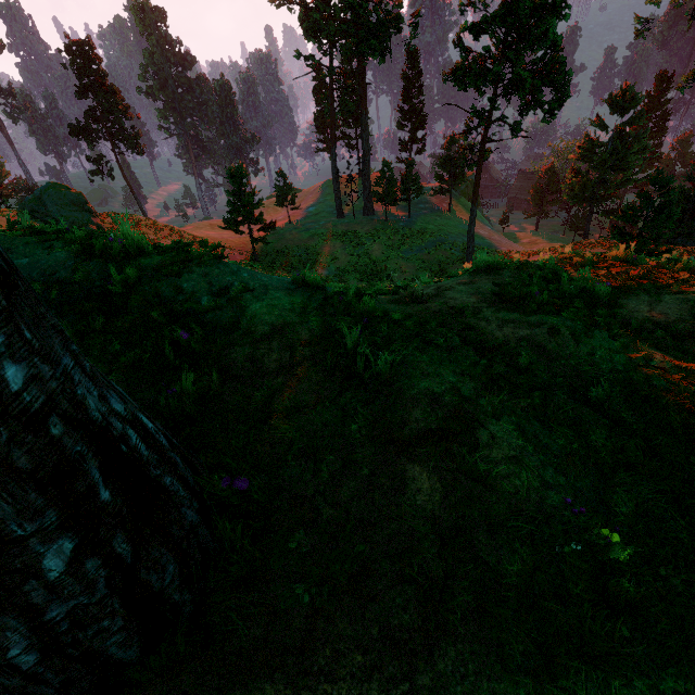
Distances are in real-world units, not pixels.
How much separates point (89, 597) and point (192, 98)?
331ft

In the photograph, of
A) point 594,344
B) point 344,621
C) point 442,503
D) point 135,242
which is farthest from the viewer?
point 135,242

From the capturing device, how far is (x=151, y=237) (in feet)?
96.3

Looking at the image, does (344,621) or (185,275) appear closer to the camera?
(344,621)

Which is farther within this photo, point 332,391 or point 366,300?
point 366,300

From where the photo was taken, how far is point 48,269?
4.73 meters

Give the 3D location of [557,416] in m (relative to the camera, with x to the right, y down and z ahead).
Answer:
(1.70, 0.56, 2.81)

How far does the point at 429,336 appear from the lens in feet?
12.0

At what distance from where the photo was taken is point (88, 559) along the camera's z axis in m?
1.38

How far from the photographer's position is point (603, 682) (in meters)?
1.63

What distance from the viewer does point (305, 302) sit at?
4.19 meters

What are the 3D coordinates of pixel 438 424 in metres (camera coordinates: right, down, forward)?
(0.69, 0.58, 2.63)

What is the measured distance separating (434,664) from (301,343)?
265cm

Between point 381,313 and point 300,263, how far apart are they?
31528 millimetres

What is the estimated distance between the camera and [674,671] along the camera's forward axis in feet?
5.47

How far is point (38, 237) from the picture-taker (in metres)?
5.09

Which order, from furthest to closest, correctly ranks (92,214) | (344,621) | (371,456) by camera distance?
(92,214)
(371,456)
(344,621)

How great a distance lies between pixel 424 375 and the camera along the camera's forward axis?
3.06 metres

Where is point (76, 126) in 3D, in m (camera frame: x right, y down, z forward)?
(-35.96, -29.33, 46.12)

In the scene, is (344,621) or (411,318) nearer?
(344,621)

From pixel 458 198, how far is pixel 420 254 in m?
22.4

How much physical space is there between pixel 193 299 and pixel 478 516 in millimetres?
3662

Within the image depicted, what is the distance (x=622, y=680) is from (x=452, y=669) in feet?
2.56
